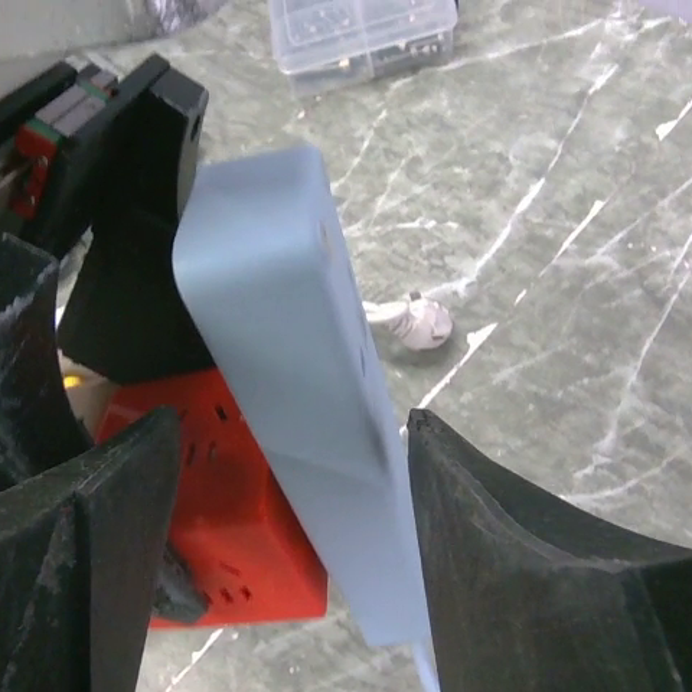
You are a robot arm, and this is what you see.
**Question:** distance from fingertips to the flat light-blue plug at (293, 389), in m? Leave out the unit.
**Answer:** 0.025

